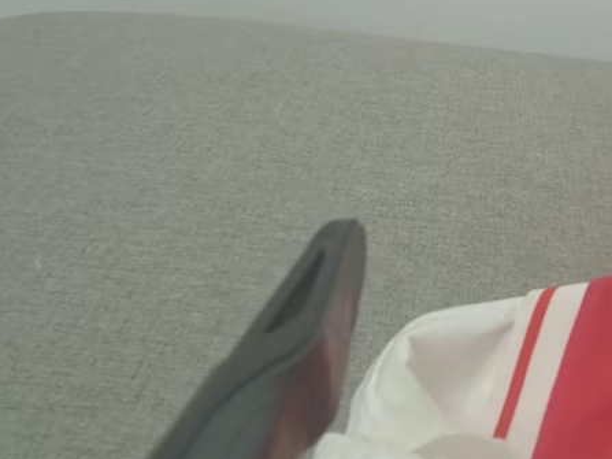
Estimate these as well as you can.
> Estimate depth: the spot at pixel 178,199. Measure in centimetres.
31.1 cm
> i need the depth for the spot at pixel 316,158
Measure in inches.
12.8 in
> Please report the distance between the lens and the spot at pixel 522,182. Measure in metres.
0.297 m
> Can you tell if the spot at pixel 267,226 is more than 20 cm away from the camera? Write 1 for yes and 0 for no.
1
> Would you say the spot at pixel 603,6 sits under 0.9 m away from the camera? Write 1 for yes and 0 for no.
1
